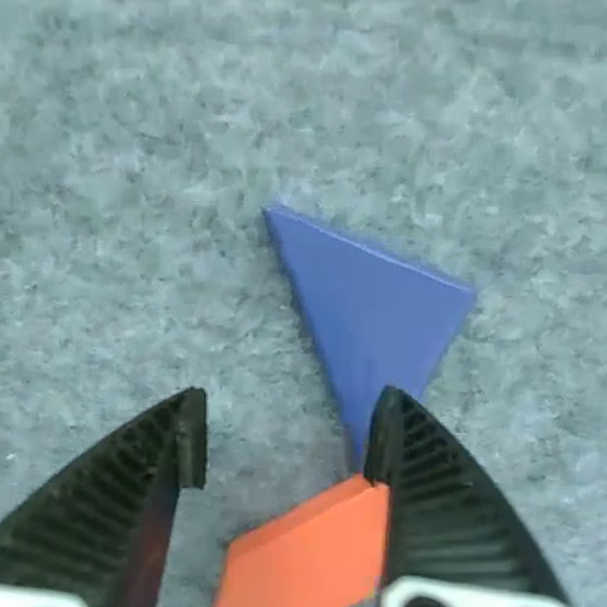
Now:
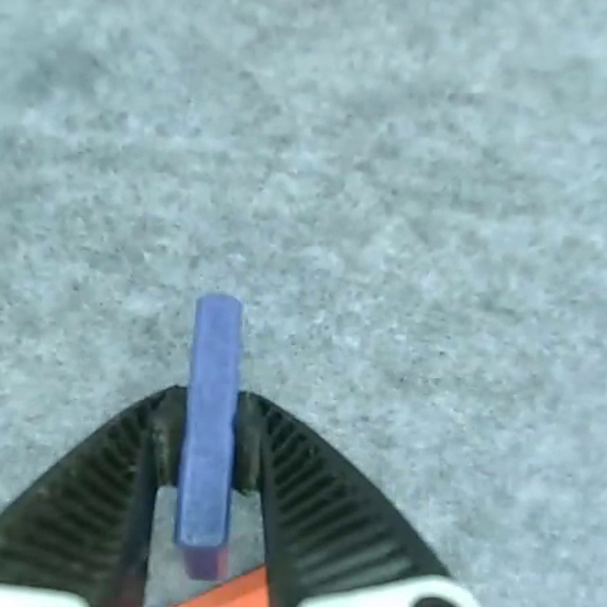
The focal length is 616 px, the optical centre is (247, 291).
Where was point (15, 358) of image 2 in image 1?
[73, 264]
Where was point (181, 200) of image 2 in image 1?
[241, 69]
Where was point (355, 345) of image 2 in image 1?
[441, 223]
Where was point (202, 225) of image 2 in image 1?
[265, 94]
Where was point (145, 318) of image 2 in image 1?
[209, 208]
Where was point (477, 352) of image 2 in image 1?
[579, 221]
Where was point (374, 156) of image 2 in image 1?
[453, 2]
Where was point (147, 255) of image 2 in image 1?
[206, 133]
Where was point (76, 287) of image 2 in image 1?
[131, 178]
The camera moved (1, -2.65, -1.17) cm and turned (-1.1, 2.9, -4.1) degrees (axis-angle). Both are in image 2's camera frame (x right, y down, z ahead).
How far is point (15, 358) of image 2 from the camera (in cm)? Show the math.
Same point in image 1: (73, 264)
Lens distortion: small
With the camera's turn undone = (73, 264) rotated by (1.1, -2.9, 4.1) degrees = (41, 238)
Disparity in y = 238 - 358 = -120 px
Pixels from centre = 238 - 291 = -53 px
Depth = (focal length · move down - pixels from centre · move ahead) / disparity = (616 · (-2.65) - (-53) · (-1.17)) / (-120) = (-1632.4 - 62.01) / (-120) = -1694.41 / (-120) = 14.1 cm
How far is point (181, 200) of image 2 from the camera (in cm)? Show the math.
Same point in image 1: (241, 69)
Lens distortion: small
With the camera's turn undone = (241, 69) rotated by (1.1, -2.9, 4.1) degrees = (226, 54)
Disparity in y = 54 - 200 = -146 px
Pixels from centre = 54 - 291 = -237 px
Depth = (focal length · move down - pixels from centre · move ahead) / disparity = (616 · (-2.65) - (-237) · (-1.17)) / (-146) = (-1632.4 - 277.29) / (-146) = -1909.69 / (-146) = 13.1 cm
